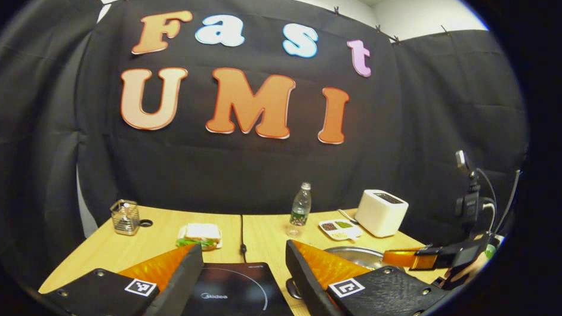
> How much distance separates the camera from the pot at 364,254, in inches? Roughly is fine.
about 18 inches
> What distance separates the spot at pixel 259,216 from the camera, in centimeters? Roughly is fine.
about 78 centimeters
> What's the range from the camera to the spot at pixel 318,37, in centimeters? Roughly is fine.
about 82 centimeters
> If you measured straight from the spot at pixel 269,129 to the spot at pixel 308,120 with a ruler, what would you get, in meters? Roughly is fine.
about 0.20 meters
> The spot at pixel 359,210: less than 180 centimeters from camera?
yes
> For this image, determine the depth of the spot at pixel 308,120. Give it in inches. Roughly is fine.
about 35 inches
